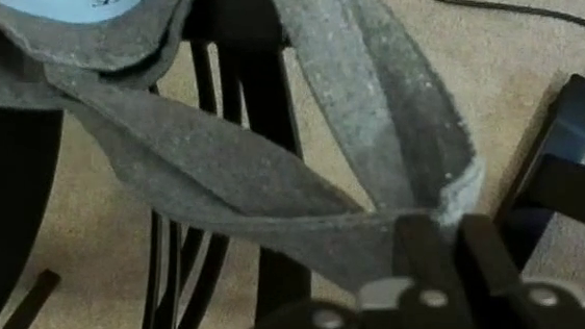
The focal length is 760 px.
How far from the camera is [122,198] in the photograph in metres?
1.177

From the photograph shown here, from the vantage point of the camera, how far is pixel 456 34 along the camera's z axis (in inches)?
49.10

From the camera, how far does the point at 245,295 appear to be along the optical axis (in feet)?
4.103

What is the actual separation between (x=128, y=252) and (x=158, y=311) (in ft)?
2.344

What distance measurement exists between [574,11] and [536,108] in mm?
171

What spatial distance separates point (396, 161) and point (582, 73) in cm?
123.4

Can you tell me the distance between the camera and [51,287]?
1.138 metres

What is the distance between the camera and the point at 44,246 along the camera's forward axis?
3.820 feet

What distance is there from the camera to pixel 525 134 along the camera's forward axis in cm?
130.6

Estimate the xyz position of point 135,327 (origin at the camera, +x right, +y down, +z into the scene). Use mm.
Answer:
(-250, 261, 1215)

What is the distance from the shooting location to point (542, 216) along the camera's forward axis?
1245 millimetres

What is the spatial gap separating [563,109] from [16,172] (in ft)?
2.900

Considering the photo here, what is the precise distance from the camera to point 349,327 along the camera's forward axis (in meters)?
0.118

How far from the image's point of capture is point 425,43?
4.064ft

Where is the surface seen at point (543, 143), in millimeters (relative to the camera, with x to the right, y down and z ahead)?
(410, -34, 1237)

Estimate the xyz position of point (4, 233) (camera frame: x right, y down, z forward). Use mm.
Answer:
(-257, 62, 686)
